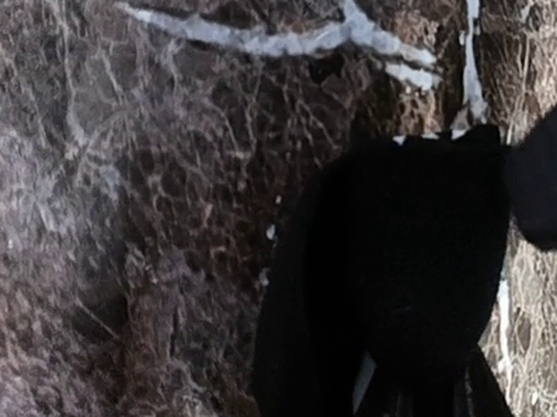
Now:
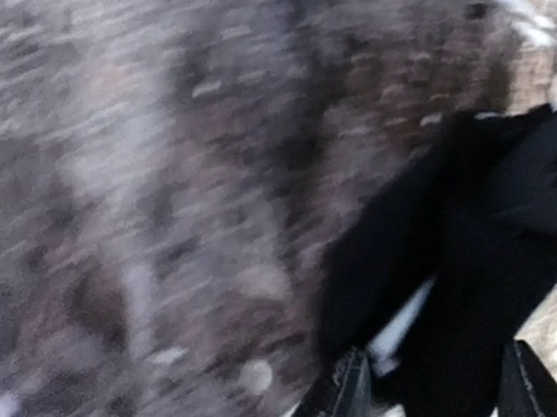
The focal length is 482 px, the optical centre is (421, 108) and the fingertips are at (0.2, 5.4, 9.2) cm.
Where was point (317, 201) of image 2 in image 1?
[146, 365]
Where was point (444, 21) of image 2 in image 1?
[281, 93]
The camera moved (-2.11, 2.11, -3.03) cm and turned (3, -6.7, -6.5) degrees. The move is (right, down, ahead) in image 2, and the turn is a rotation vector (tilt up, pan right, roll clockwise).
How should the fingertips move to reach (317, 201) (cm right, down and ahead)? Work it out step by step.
Match in image 1: (146, 365)
Lens distortion: too large to triangulate
Depth ≈ 9.5 cm
Right of the camera = (x - centre x) × depth / focal length = (317 - 421) × 9.5 / 482 = -2.0 cm
Down from the camera = (y - centre y) × depth / focal length = (201 - 108) × 9.5 / 482 = 1.8 cm
Offset = (right, down, depth) - fingertips = (-2.0, 1.8, 9.5) - (0.2, 5.4, 9.2) = (-2.2, -3.6, 0.3) cm
Between the fingers? no
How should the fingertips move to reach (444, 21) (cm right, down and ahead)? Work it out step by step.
Match in image 1: (281, 93)
Lens distortion: small
Without the rotation = (281, 93) rotated by (-3, 6.7, 6.5) degrees = (341, 106)
Shift in x = 341 - 444 = -103 px
Pixels from centre = 341 - 421 = -80 px
Depth = (focal length × move right - pixels from centre × move ahead) / shift = (482 × (-2.11) - (-80) × (-3.03)) / (-103) = (-1017.02 - 242.4) / (-103) = -1259.42 / (-103) = 12.2 cm
Right of the camera = (x - centre x) × depth / focal length = (444 - 421) × 12.2 / 482 = 0.6 cm
Down from the camera = (y - centre y) × depth / focal length = (21 - 108) × 12.2 / 482 = -2.2 cm
Offset = (right, down, depth) - fingertips = (0.6, -2.2, 12.2) - (0.2, 5.4, 9.2) = (0.4, -7.6, 3.0) cm
Between the fingers? no
